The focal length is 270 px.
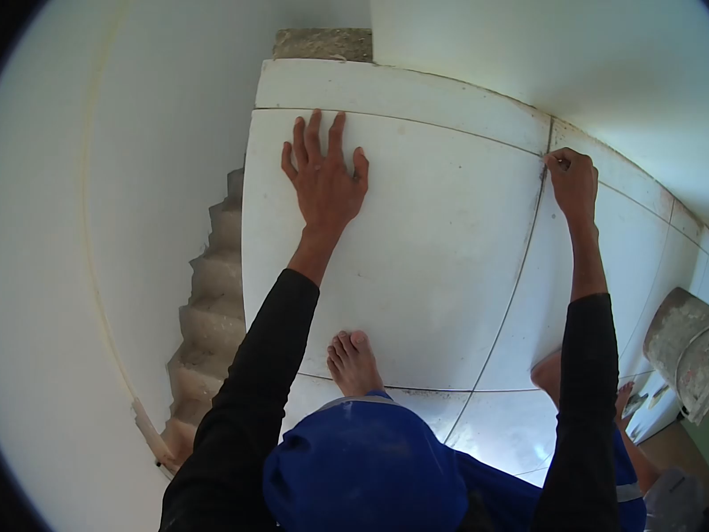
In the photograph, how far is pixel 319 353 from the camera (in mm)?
514

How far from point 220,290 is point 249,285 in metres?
1.201

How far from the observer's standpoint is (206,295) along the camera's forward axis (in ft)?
4.753

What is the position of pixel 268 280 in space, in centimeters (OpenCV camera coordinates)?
(-15.2, 2.6, 46.4)

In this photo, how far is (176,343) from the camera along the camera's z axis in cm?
124.6

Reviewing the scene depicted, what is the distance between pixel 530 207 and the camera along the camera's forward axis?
381mm

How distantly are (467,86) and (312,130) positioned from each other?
0.250 metres

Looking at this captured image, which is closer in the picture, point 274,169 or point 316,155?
point 316,155

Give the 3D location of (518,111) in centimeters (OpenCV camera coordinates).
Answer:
(26.2, -25.3, 33.0)

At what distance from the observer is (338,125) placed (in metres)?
0.353

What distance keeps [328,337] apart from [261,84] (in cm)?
46.6

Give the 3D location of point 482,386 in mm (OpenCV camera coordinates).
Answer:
(279, 269, 516)

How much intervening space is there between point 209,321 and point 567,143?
5.680 ft

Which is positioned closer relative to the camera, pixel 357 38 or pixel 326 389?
pixel 357 38

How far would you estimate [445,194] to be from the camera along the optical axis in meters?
0.391

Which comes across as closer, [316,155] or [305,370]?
[316,155]

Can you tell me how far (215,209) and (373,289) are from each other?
58.62 inches

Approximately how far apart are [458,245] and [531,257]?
0.146 meters

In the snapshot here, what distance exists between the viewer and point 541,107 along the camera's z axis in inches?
12.48

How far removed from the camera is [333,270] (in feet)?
1.493

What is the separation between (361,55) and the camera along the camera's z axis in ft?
1.177
